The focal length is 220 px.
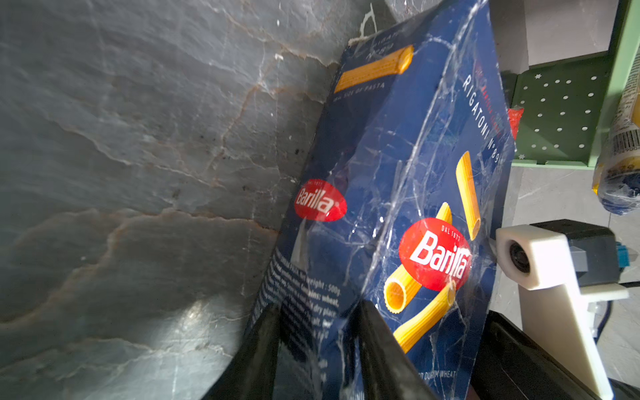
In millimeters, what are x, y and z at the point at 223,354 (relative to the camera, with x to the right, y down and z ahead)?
(-48, 76, 111)

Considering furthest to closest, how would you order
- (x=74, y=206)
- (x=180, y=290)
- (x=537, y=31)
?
(x=537, y=31), (x=180, y=290), (x=74, y=206)

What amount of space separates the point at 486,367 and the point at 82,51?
256mm

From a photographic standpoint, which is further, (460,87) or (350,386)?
(460,87)

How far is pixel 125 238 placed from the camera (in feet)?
0.266

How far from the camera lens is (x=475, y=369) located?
159mm

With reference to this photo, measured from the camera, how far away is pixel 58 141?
6.8 cm

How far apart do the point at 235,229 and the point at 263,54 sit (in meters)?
0.079

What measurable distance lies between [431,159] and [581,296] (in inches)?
4.70

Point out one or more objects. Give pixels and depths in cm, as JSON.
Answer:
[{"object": "rigatoni box", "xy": [415, 173], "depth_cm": 9.2}]

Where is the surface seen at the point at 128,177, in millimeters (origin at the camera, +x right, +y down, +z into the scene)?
(-68, -4, 79)

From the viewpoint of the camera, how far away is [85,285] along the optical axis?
0.076 metres

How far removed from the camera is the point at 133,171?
80 millimetres

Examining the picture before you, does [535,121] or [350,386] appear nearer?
[350,386]

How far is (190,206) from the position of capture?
9.4 centimetres

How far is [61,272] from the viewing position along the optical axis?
72 mm

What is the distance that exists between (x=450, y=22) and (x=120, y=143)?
5.20 inches

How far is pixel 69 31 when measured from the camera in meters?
0.067
